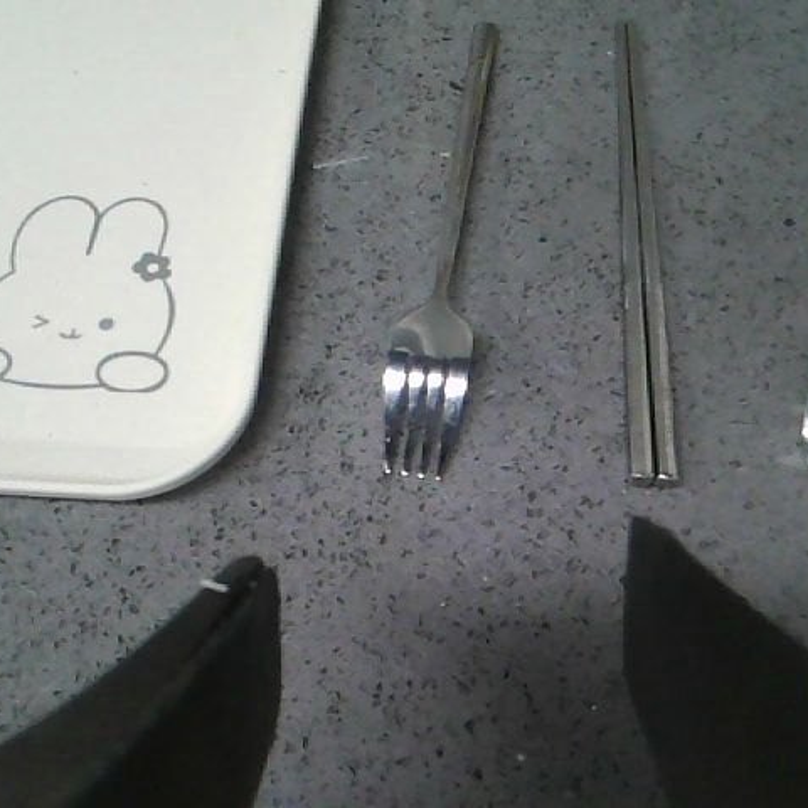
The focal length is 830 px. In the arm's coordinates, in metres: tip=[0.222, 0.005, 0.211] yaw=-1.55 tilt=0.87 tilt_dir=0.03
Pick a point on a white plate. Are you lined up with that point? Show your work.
White plate: at (103, 143)
Spot straight below the gripper: (466, 716)
Error right in the picture ≈ -0.120 m
Error up in the picture ≈ 0.184 m
Picture right, in the arm's axes = (cos(yaw), sin(yaw)) = (cos(-1.55), sin(-1.55)) = (0.021, -1.000)
Picture up, in the arm's axes = (-sin(yaw), cos(yaw)) = (1.000, 0.021)
Move = error right × picture right + error up × picture up = -0.120 × (0.021, -1.000) + 0.184 × (1.000, 0.021) = (0.181, 0.124) m
New position = tip + move = (0.222, 0.005) + (0.181, 0.124) = (0.403, 0.129) m
Distance to move = √(0.181² + 0.124²) = 0.219 m
Lined up (within 0.02 m)? 0.219 ≥ 0.02, so no
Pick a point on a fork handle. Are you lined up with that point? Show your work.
Fork handle: at (485, 34)
Spot straight below the gripper: (466, 716)
Error right in the picture ≈ 0.013 m
Error up in the picture ≈ 0.239 m
Picture right, in the arm's axes = (cos(yaw), sin(yaw)) = (cos(-1.55), sin(-1.55)) = (0.021, -1.000)
Picture up, in the arm's axes = (-sin(yaw), cos(yaw)) = (1.000, 0.021)
Move = error right × picture right + error up × picture up = 0.013 × (0.021, -1.000) + 0.239 × (1.000, 0.021) = (0.239, -0.008) m
New position = tip + move = (0.222, 0.005) + (0.239, -0.008) = (0.461, -0.003) m
Distance to move = √(0.239² + (-0.008)²) = 0.239 m
Lined up (within 0.02 m)? 0.239 ≥ 0.02, so no
